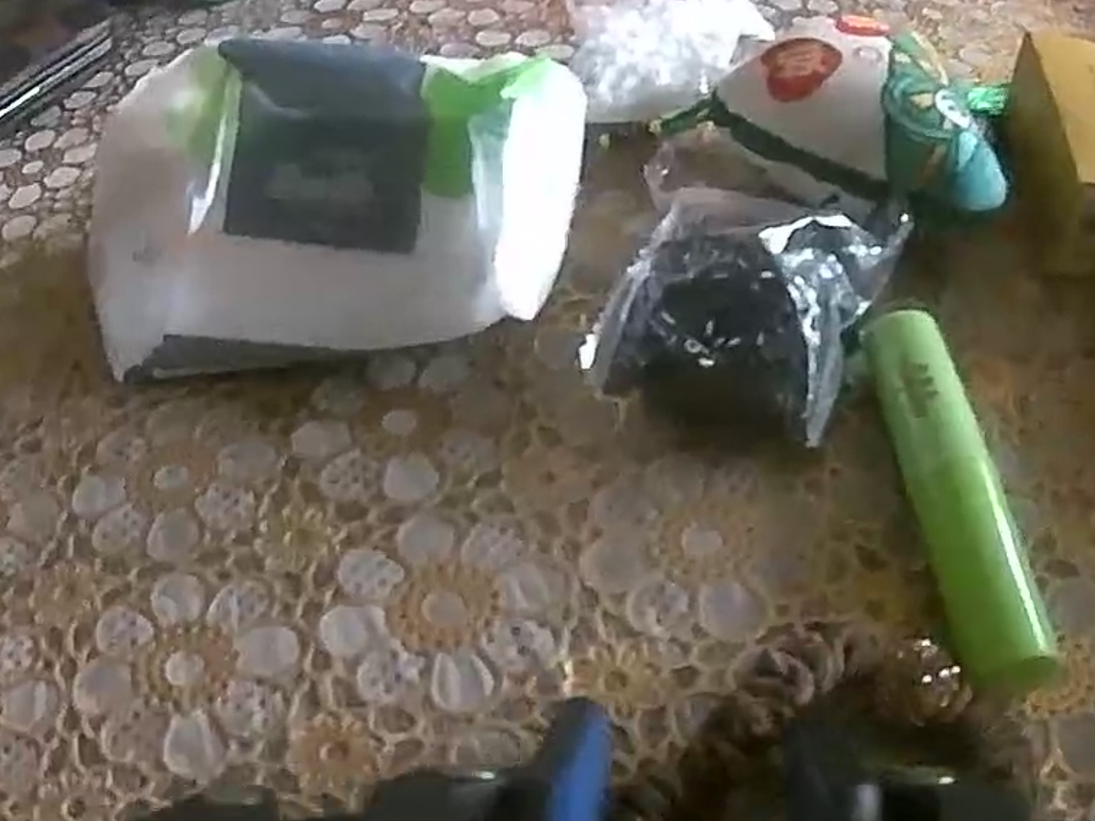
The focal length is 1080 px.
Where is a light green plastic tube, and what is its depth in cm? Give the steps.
Pixel: (958, 495)
Edge pixels: (913, 518), (1002, 487)
Size in the image = sqrt((1002 - 913)**2 + (518 - 487)**2) = 94 px
True size ~ 1.7 cm
Depth = focal length * true size / size in the image = 1080 * 1.7 / 94 = 19.5 cm
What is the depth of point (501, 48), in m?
0.310
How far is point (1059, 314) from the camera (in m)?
0.247
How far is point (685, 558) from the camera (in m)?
0.198
